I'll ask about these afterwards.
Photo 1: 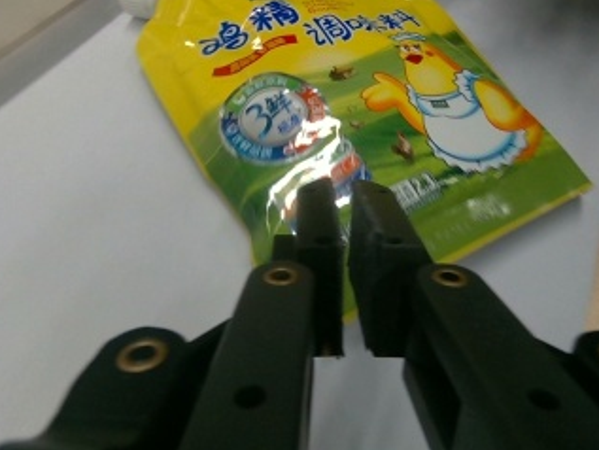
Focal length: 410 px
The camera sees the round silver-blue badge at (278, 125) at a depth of 153 mm.
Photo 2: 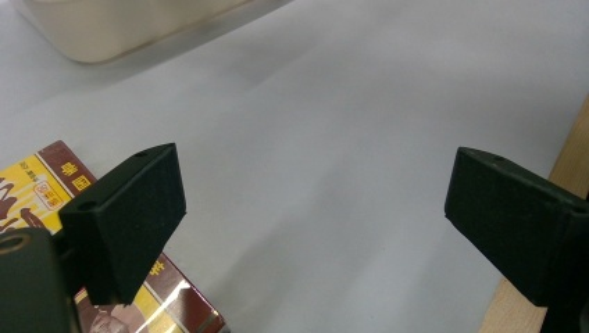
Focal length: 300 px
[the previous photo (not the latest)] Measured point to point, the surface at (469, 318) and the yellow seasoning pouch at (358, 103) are 111 mm apart.
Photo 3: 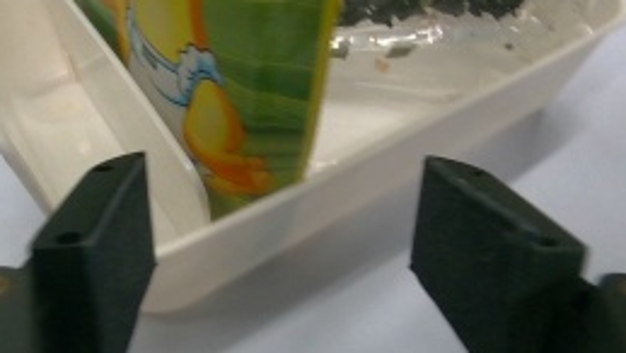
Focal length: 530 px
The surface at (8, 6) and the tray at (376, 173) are 149 mm apart.
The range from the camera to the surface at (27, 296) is 65 mm.
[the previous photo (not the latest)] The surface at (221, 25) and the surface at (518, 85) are 253 mm apart.
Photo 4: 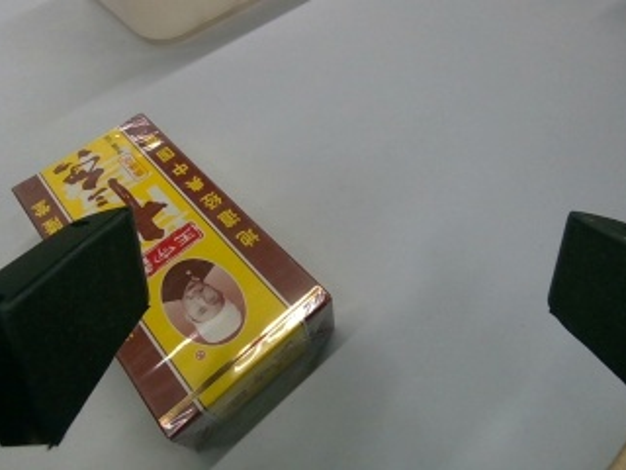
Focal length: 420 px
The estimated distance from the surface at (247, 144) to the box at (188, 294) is 91 mm.
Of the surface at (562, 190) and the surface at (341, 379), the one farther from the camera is the surface at (562, 190).
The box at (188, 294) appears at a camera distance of 132 mm.
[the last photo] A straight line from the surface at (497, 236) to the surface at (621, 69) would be 127 mm long.
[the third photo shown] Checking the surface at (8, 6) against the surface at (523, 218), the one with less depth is the surface at (523, 218).
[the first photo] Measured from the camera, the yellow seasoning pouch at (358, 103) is 156 mm away.
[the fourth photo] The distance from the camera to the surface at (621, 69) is 209 mm.
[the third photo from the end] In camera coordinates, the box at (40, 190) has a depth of 130 mm.
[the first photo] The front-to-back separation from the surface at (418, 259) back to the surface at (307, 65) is 87 mm.
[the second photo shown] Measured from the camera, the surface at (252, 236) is 152 mm away.
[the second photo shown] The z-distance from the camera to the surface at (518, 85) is 247 mm.
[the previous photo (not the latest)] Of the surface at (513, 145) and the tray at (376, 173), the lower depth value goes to the tray at (376, 173).
